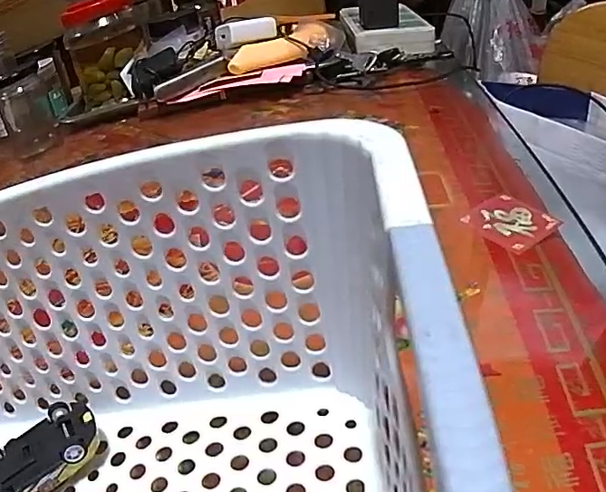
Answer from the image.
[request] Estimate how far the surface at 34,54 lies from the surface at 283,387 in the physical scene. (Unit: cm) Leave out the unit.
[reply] 67.2
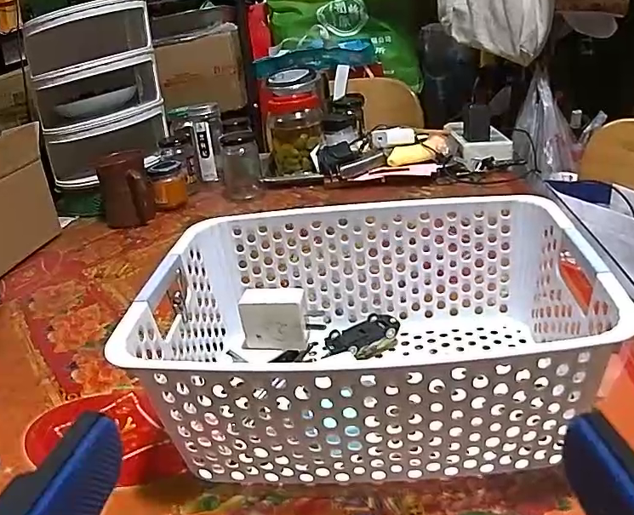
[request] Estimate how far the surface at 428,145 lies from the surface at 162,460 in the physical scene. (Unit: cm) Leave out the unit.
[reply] 69.8
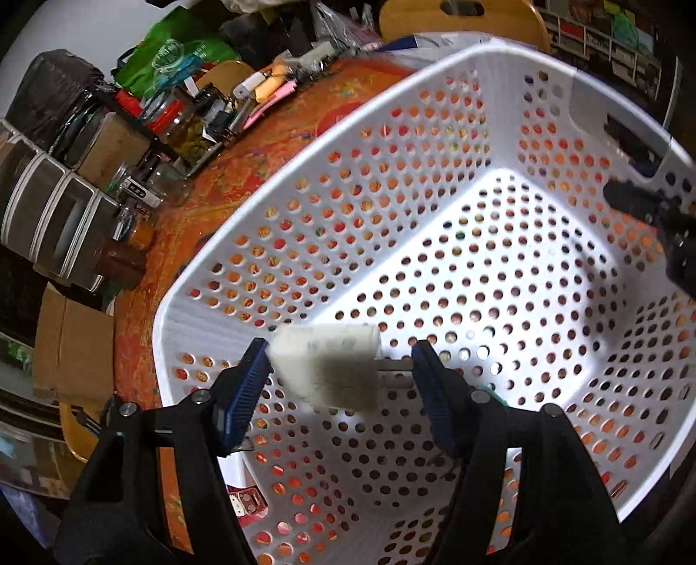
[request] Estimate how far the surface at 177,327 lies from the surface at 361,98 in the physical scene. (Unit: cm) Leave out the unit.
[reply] 39.3
